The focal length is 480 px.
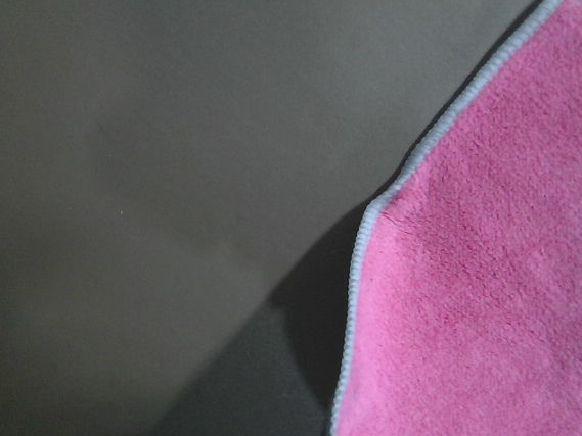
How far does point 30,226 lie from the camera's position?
21.6cm

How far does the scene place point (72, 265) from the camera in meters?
0.218

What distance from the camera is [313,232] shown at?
21.3cm

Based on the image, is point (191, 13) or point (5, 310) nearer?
point (191, 13)

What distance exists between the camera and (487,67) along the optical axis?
0.653 ft

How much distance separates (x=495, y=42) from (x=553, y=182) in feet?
0.213

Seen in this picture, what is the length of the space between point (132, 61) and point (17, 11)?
53 millimetres

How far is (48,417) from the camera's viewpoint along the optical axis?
0.752 ft

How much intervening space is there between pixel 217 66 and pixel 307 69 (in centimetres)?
3.9

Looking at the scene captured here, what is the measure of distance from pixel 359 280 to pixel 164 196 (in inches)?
3.70

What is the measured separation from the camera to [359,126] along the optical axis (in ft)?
0.676

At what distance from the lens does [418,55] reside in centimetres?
20.1

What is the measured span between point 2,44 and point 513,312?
0.831 ft

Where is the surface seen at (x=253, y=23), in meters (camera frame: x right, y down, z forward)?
(-0.016, -0.082, 0.201)

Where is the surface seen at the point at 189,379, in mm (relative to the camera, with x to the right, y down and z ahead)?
(-48, 76, 224)

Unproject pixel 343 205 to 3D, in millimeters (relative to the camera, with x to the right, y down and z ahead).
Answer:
(23, -5, 211)

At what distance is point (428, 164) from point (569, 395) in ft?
0.409

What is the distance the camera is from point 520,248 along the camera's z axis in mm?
208

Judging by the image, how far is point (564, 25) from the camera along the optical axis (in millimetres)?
194
